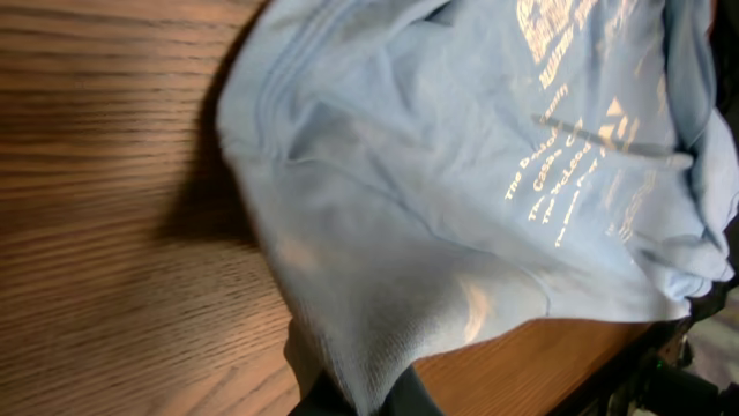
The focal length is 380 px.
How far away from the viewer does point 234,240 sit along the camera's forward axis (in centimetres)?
16.4

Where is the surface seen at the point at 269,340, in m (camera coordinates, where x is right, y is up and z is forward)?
(-0.050, -0.064, 0.184)

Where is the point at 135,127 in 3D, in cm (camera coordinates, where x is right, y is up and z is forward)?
(-8.5, 2.9, 13.4)

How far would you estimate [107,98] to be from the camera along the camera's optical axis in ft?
0.42

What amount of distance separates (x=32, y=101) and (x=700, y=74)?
0.49 metres

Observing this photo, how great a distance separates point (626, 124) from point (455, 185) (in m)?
0.21

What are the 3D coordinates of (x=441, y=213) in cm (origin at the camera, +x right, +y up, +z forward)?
(4.1, -0.2, 21.9)

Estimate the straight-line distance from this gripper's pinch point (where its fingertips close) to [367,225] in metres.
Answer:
0.09

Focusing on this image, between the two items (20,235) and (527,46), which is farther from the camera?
(527,46)

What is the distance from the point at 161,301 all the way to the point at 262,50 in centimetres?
11.0

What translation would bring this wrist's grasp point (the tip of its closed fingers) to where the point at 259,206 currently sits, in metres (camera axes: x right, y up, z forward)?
(-0.045, 0.035, 0.059)

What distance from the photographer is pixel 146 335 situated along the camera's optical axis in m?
0.15

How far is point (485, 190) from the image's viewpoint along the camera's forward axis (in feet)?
0.78

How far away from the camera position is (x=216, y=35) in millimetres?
142

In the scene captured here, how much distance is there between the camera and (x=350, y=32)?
0.17 meters

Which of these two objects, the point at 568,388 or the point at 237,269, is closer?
the point at 237,269

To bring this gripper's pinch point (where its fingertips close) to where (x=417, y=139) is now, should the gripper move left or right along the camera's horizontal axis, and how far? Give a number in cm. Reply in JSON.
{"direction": "right", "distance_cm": 2.5}

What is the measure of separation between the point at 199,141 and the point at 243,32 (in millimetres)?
46

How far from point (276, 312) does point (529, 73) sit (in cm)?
21.2

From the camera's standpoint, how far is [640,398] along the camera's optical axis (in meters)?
0.43

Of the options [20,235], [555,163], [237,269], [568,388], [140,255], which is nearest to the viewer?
[20,235]

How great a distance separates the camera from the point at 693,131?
0.38 meters

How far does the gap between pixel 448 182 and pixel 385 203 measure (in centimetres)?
4.6

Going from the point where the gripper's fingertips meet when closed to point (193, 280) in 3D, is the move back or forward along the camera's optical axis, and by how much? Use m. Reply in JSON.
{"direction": "forward", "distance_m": 0.062}

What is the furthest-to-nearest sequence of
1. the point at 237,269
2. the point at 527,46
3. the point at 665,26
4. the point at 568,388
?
the point at 568,388 > the point at 665,26 > the point at 527,46 > the point at 237,269

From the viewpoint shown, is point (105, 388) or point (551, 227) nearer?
point (105, 388)

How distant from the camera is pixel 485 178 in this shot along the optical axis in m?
0.23
